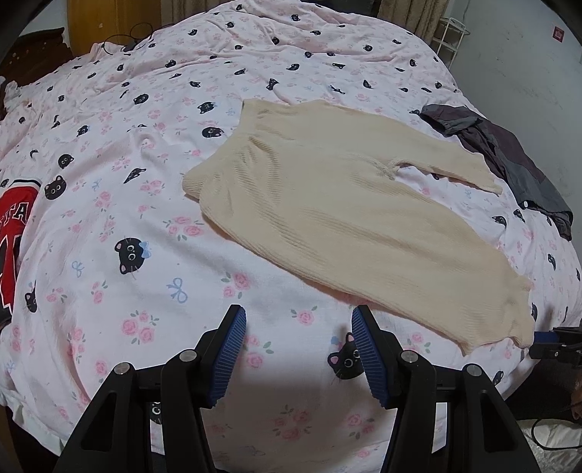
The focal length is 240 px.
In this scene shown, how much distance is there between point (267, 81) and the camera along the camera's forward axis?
36.7 cm

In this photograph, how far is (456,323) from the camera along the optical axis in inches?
5.51

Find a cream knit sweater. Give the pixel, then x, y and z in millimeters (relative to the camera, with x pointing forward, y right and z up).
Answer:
(345, 210), at (187, 44, 21)

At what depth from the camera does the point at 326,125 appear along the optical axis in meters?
0.286

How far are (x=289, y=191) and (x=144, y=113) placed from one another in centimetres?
31.6

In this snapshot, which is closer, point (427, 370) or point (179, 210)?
point (427, 370)

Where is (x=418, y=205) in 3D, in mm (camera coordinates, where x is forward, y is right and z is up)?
(200, 120, 31)

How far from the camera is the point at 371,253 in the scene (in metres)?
0.166

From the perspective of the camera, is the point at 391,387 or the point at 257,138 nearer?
the point at 391,387

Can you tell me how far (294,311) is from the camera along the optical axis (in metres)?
0.146

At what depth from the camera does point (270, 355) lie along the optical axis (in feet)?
0.427

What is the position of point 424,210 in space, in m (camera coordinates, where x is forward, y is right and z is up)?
(0.198, 0.126, 0.027)

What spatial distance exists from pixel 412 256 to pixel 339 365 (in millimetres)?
101

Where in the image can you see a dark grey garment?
(514, 161)

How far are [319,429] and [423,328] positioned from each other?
0.322 ft

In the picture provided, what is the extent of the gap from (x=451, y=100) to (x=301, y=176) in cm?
66.9

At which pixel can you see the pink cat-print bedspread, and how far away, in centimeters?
(142, 229), 16.1 centimeters

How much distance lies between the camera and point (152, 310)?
13.5 cm

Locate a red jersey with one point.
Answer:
(8, 245)

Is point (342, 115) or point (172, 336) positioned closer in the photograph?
point (172, 336)

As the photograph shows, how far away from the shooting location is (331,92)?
36.2 centimetres
